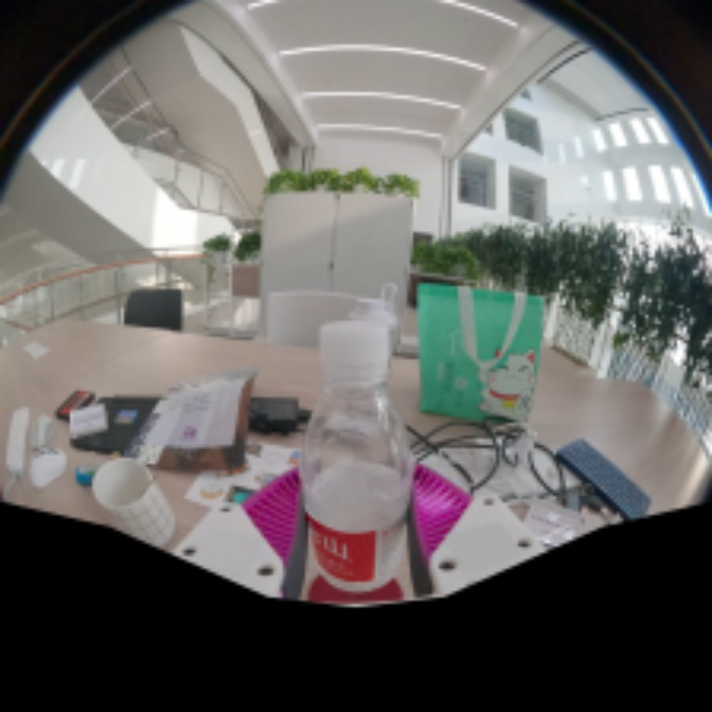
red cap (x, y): no red cap in view
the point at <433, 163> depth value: 551cm
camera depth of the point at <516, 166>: 456cm
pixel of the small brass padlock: small brass padlock not visible
